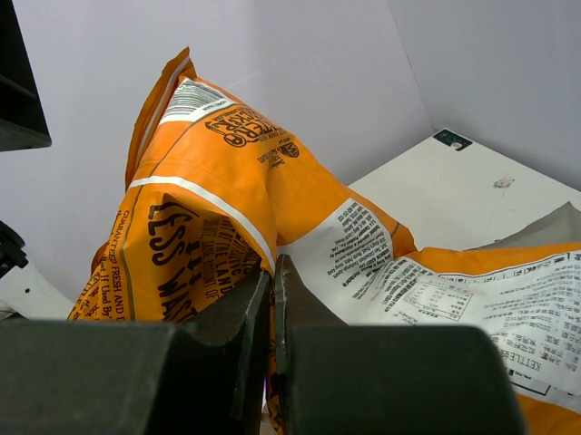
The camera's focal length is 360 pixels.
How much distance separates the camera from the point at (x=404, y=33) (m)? 0.741 m
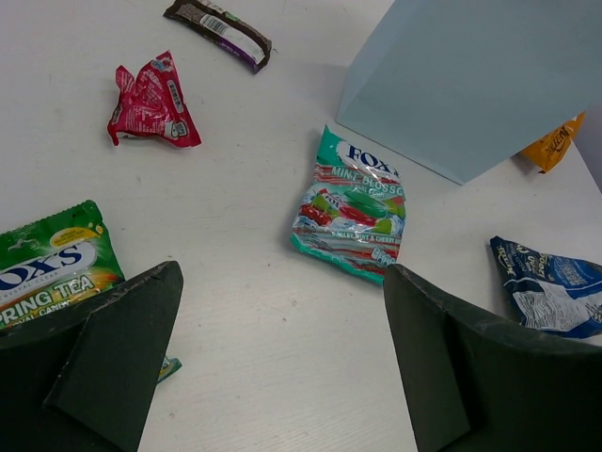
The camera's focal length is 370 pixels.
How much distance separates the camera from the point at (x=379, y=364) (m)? 0.377 m
